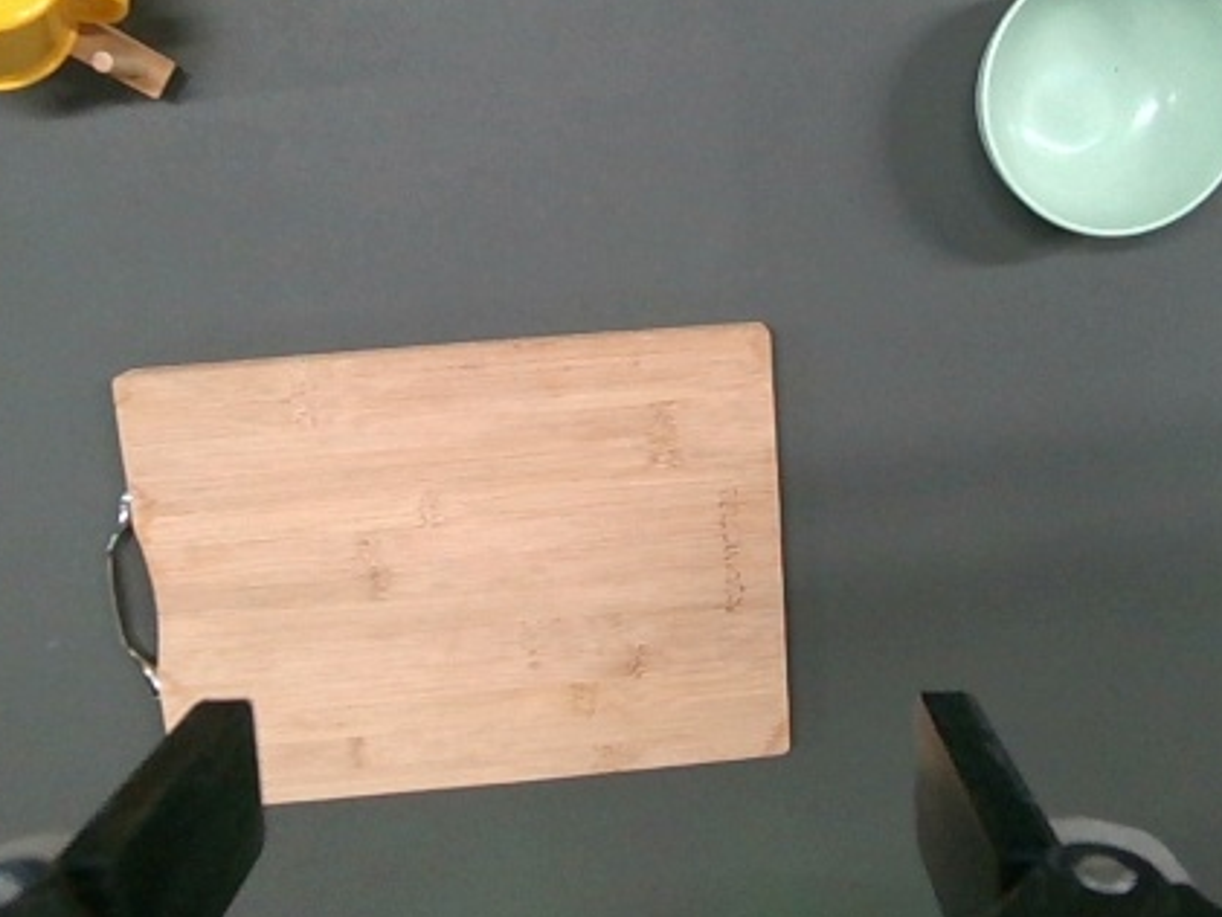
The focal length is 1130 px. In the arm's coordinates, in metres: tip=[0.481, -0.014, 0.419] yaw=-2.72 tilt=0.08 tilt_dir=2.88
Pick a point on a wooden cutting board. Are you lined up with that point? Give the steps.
Wooden cutting board: at (468, 564)
Spot straight below the gripper: (593, 356)
Gap right in the image ≈ -0.067 m
Gap up in the image ≈ -0.109 m
Image right, in the arm's axes = (cos(yaw), sin(yaw)) = (cos(-2.72), sin(-2.72)) = (-0.912, -0.409)
Image up, in the arm's axes = (-sin(yaw), cos(yaw)) = (0.409, -0.912)
Move = gap right * image right + gap up * image up = -0.067 * (-0.912, -0.409) + (-0.109) * (0.409, -0.912) = (0.017, 0.127) m
New position = tip + move = (0.481, -0.014) + (0.017, 0.127) = (0.498, 0.113) m
Length of the move = sqrt(0.017^2 + 0.127^2) = 0.128 m
Lined up (within 0.02 m)? 0.128 >= 0.02, so no
